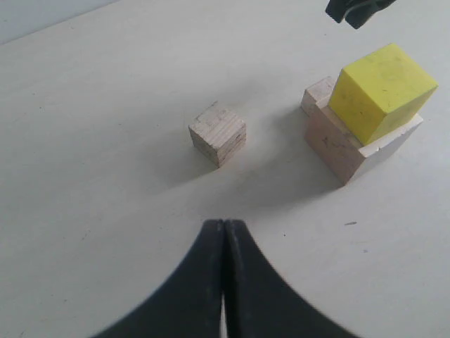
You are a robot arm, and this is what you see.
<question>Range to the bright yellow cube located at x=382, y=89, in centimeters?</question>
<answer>30.8 cm</answer>
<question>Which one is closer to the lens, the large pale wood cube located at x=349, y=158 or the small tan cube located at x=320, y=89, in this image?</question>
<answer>the large pale wood cube</answer>
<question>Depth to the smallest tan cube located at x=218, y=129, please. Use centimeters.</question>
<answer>40.3 cm</answer>
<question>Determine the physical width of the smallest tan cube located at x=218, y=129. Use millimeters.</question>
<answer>64 mm</answer>
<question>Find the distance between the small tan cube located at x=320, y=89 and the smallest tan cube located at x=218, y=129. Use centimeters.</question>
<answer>14.2 cm</answer>
